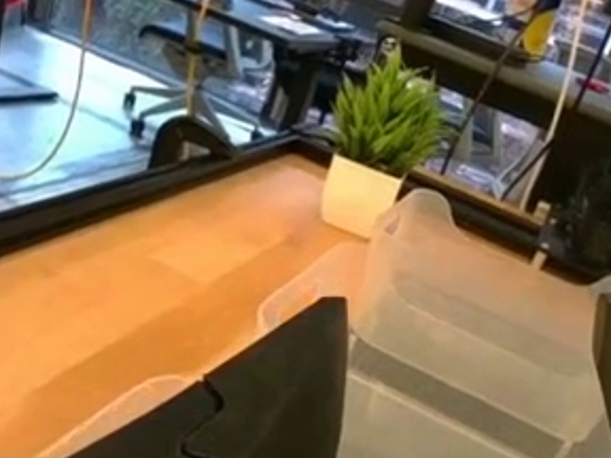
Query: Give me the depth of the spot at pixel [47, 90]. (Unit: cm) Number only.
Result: 306.4
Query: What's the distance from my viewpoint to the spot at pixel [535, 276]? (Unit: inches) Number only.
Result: 27.4
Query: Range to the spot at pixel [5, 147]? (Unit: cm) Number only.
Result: 253.5
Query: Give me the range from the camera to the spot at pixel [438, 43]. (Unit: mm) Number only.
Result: 1063
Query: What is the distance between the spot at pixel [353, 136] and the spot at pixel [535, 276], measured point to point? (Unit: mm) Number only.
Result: 249
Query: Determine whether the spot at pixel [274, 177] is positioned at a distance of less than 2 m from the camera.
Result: Yes.
